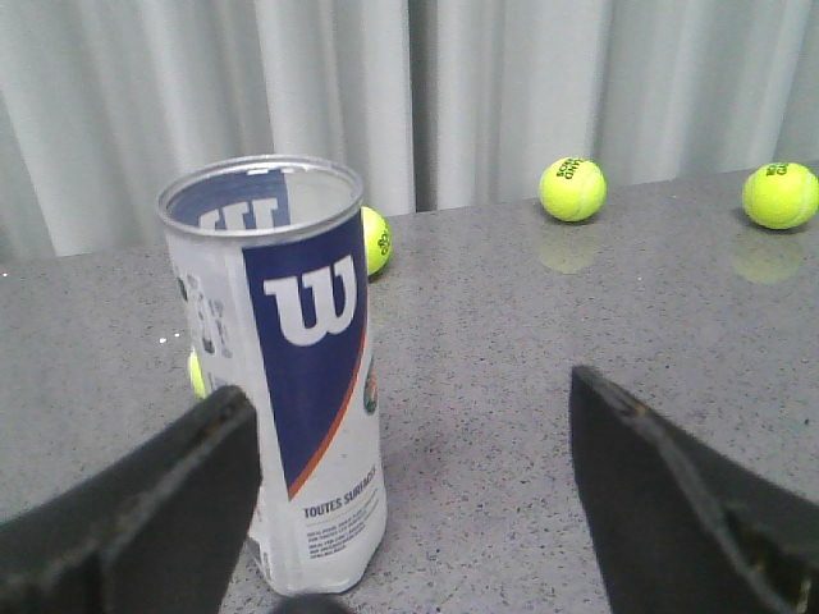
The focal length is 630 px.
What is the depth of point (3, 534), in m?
0.067
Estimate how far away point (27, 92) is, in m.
0.560
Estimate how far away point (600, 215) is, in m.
0.680
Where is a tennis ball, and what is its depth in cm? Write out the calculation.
Pixel: (781, 195)
Opposite edges: (780, 163), (780, 228)
Span in pixels = 228 - 163 = 65 px
True span: about 6.3 cm
Distance from the camera = focal length * true span / span in pixels = 630 * 6.3 / 65 = 61.1 cm
